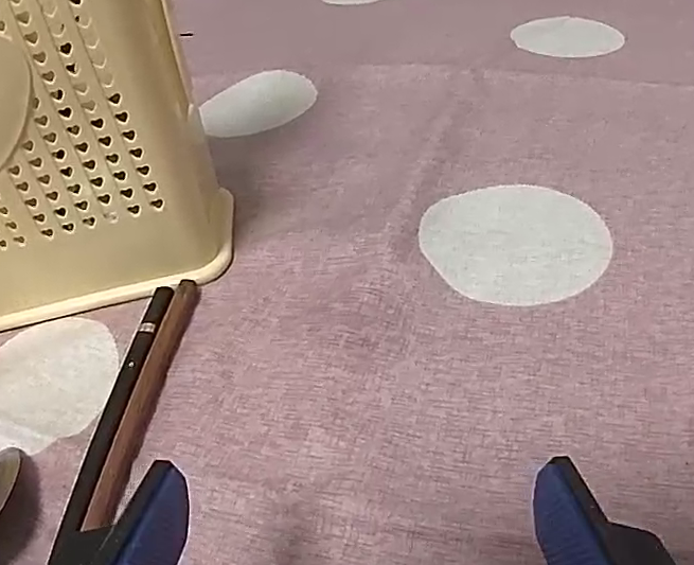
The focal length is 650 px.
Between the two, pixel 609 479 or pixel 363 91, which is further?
pixel 363 91

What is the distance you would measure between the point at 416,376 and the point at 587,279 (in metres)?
0.069

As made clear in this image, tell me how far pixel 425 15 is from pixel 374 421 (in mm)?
323

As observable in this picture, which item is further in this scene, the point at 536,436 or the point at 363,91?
the point at 363,91

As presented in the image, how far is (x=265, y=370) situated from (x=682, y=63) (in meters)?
0.286

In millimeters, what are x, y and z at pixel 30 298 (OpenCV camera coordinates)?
(-127, 6, 240)

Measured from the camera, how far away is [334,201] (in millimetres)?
266

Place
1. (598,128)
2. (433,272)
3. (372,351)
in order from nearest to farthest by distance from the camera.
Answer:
(372,351) < (433,272) < (598,128)

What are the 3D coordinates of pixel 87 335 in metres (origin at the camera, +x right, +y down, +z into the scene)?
(-0.098, 0.019, 0.232)

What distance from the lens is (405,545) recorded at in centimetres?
15.2

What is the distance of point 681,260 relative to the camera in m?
0.207

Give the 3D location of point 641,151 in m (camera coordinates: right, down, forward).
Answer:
(0.128, -0.058, 0.260)

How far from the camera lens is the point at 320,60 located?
1.257 feet

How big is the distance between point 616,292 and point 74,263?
19.4 cm

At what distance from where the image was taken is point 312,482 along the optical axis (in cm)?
17.1

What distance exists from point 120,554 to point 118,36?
14.9cm

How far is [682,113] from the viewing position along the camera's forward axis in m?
0.278

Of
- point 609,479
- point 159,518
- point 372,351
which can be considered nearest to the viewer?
point 159,518

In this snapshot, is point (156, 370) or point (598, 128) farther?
point (598, 128)

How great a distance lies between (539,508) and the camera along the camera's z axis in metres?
0.113

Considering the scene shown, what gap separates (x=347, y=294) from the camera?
0.732 ft

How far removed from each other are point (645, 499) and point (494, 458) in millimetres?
42

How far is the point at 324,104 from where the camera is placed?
0.335m
